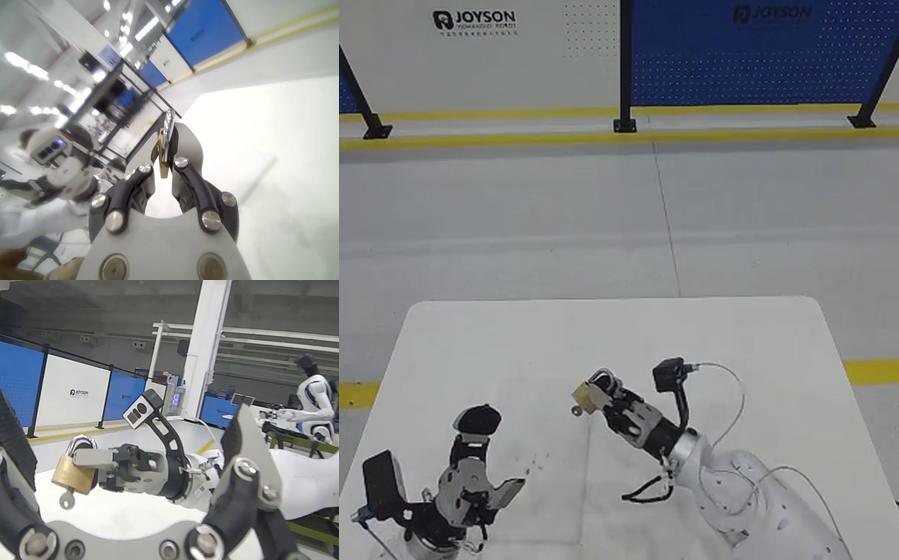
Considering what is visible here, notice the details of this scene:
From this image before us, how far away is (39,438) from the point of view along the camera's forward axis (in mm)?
2418

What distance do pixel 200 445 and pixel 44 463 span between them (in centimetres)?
279.3

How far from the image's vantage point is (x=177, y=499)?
1.105ft

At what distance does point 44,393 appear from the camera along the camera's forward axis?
8.239ft

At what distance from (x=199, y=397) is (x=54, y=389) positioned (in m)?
4.792

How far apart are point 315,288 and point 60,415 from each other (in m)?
9.295

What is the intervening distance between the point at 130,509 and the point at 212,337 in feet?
22.007

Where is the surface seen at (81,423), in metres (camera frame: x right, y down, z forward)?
(-1.376, 0.055, 3.331)

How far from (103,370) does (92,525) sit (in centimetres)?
331.9

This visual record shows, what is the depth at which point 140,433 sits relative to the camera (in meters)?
4.049

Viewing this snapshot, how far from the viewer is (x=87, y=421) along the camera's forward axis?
347.7cm

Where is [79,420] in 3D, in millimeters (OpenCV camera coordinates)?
(-1383, 11, 3289)

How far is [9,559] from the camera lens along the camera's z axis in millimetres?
338

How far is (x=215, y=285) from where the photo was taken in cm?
643.3

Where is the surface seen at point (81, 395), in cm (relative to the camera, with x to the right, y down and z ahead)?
(-131.6, -36.0, 316.8)

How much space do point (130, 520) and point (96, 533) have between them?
0.099 m

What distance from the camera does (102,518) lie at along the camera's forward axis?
1.715ft

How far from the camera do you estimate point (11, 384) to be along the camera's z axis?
2054 mm
